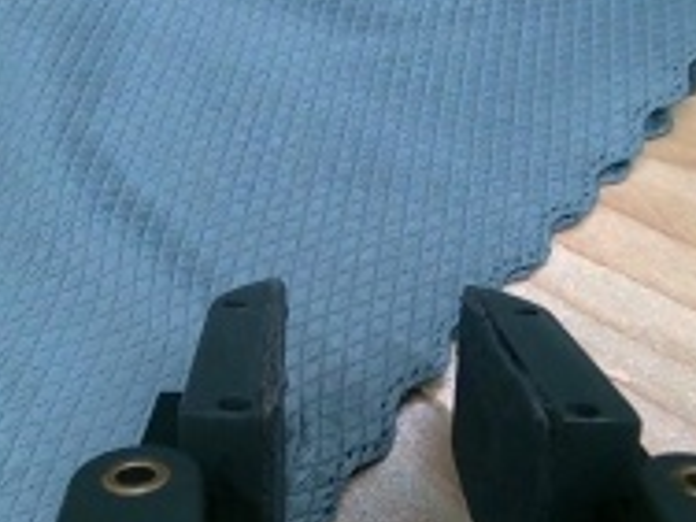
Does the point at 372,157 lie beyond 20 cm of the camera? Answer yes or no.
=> no
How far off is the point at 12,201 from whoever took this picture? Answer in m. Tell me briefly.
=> The range from the camera to the point at 12,201 is 0.129 m.
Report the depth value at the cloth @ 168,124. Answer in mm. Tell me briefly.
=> The depth of the cloth @ 168,124 is 140 mm.
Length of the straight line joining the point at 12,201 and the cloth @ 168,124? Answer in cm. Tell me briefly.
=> From the point at 12,201 to the cloth @ 168,124 it is 2.9 cm.
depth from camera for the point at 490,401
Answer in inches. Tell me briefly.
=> Measured from the camera, the point at 490,401 is 3.3 in away.
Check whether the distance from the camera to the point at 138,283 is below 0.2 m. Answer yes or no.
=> yes
